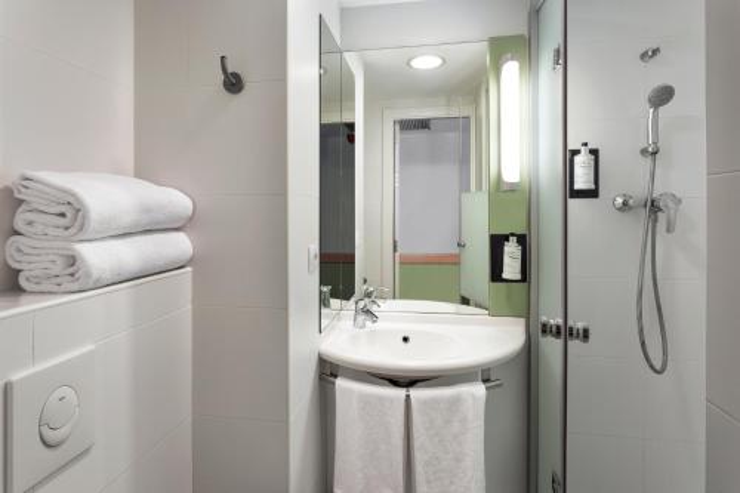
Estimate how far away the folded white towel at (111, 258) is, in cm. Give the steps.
Edge pixels: (8, 265), (192, 259)
Actual size ~ 32.9 cm
Apparent size = sqrt((192 - 8)**2 + (265 - 259)**2) = 184 px
Focal length ~ 400 px
Distance from the camera = focal length * actual size / apparent size = 400 * 32.9 / 184 = 71.5 cm
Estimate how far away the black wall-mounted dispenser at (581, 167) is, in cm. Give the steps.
Edge pixels: (584, 142), (584, 198)
Actual size ~ 17.5 cm
Apparent size = 198 - 142 = 56 px
Distance from the camera = focal length * actual size / apparent size = 400 * 17.5 / 56 = 125.0 cm
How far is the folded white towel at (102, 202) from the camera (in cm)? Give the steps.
Edge pixels: (19, 206), (193, 205)
Actual size ~ 31.2 cm
Apparent size = sqrt((193 - 19)**2 + (206 - 205)**2) = 174 px
Distance from the camera = focal length * actual size / apparent size = 400 * 31.2 / 174 = 71.7 cm
